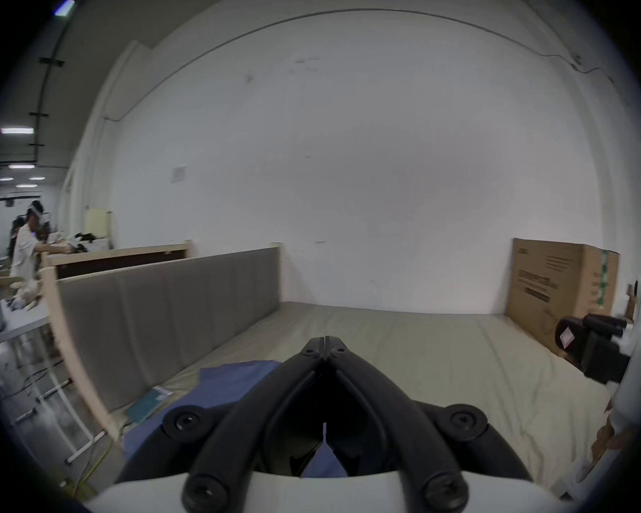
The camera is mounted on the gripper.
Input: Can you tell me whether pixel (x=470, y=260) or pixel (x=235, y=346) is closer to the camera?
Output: It looks like pixel (x=235, y=346) is nearer.
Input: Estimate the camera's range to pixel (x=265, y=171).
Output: About 49.5 inches.
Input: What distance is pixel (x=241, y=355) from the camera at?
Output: 25.5 inches, roughly.
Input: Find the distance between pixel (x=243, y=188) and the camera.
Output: Roughly 51.8 inches.
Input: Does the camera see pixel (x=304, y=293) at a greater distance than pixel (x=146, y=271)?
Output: Yep
